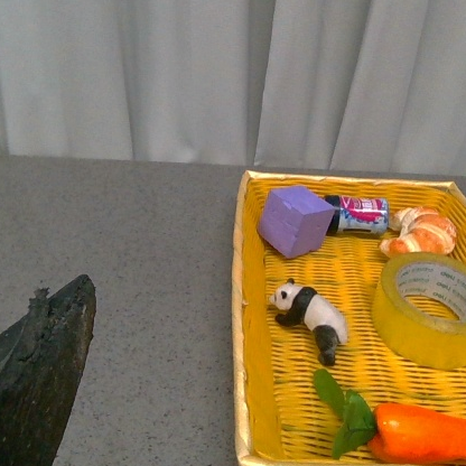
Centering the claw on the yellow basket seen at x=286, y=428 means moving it 0.029m to the right and 0.256m down.
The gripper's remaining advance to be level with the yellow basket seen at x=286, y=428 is 0.138m.
